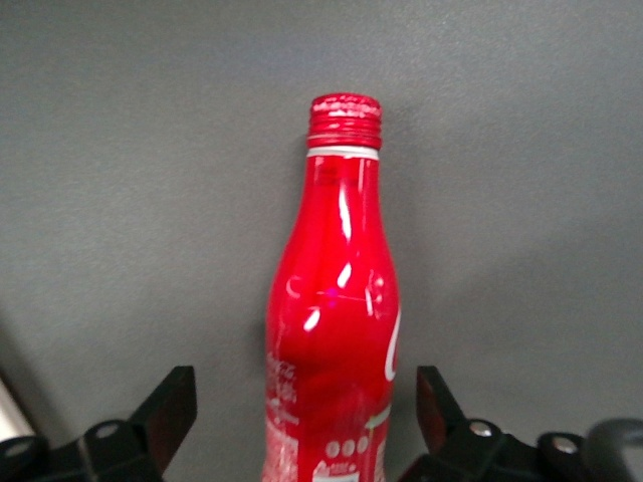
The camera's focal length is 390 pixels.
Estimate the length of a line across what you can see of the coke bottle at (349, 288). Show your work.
Physical size ≈ 4.6 cm
Opposite edges: (272, 286), (397, 290)
Size in pixels = sqrt((397 - 272)^2 + (290 - 286)^2) = 125 px
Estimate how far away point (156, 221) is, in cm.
17.5
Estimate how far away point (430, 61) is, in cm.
17.0
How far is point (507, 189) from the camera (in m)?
0.175
